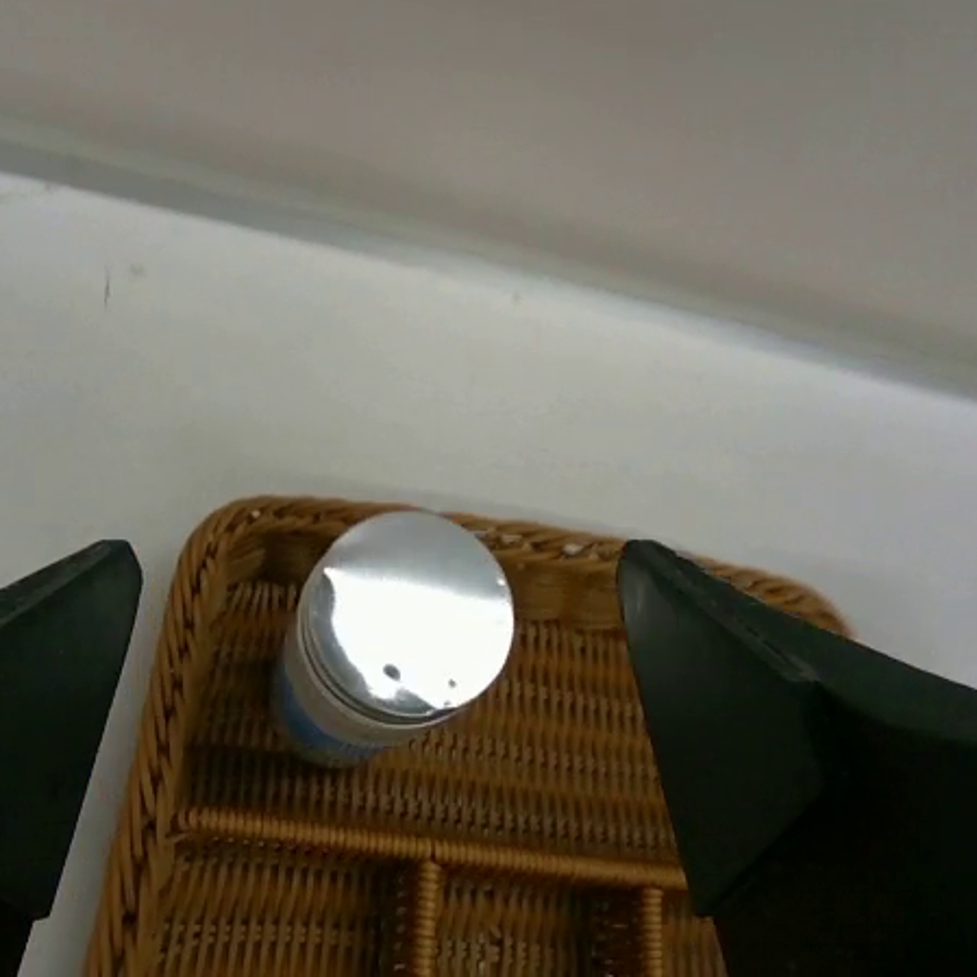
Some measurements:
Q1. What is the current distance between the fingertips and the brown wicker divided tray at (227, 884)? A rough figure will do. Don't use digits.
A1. Two hundred thirty-two millimetres.

